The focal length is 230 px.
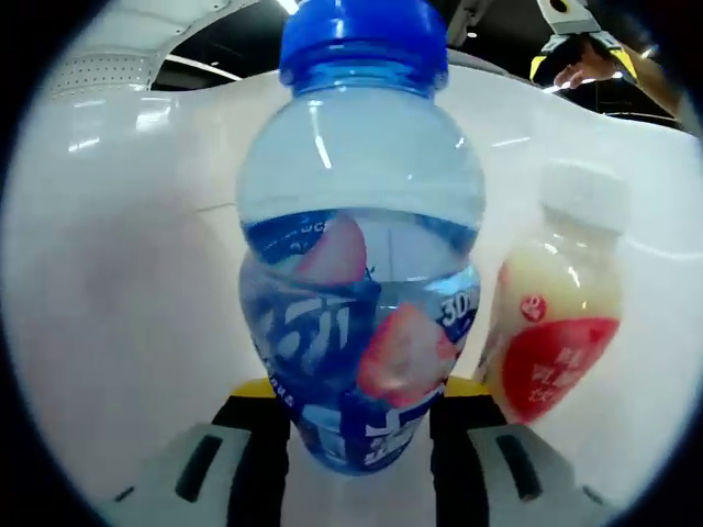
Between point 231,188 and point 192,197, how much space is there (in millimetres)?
23

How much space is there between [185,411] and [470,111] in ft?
0.713

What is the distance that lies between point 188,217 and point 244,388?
0.294ft

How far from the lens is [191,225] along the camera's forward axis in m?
0.098

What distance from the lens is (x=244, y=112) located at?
93 mm

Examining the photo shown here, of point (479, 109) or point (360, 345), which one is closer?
point (360, 345)

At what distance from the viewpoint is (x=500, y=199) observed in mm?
106

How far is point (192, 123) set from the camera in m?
0.083

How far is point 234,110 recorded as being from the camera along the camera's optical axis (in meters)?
0.091

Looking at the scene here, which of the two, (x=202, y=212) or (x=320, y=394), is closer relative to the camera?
(x=320, y=394)

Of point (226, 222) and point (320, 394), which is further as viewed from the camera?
point (226, 222)

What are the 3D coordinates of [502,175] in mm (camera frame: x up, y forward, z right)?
(50, 101, 78)

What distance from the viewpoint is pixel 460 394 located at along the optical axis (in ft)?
0.259

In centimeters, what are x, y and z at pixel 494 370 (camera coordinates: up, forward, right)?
(-4.4, 7.9, 5.8)

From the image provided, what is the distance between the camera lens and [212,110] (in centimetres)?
8.7

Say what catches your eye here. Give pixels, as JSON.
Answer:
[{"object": "blue cap", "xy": [365, 35]}, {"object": "red label", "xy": [560, 357]}, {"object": "white shopping basket", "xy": [121, 275]}]

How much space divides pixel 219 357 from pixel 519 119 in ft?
0.739

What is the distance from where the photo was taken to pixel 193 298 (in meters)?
0.101
